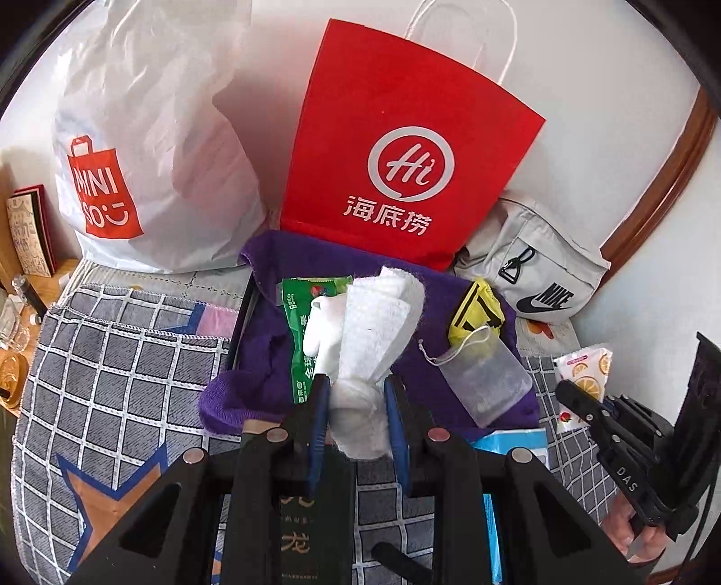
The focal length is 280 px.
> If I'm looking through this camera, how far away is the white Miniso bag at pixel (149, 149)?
about 123 millimetres
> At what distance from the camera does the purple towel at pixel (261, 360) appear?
about 231 millimetres
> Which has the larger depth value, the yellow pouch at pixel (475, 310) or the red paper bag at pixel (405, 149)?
the yellow pouch
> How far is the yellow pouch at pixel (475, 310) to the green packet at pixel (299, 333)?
about 221 millimetres
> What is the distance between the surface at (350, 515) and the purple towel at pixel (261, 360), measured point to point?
about 148 millimetres
